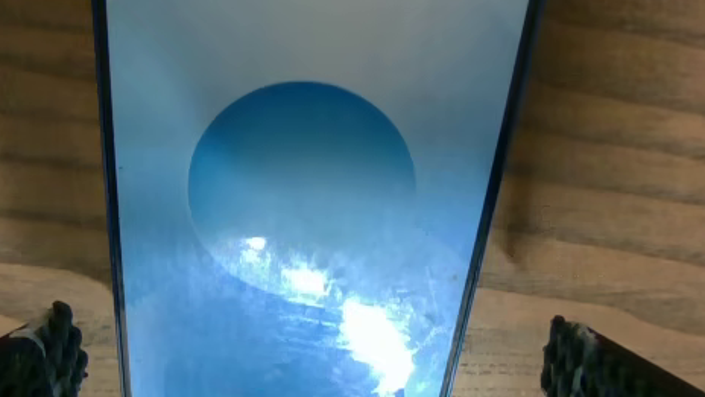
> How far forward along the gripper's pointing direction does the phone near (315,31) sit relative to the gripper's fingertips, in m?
0.016 m
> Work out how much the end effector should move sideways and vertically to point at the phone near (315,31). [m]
0.001 m to the right, 0.057 m up
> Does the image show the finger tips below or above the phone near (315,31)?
below
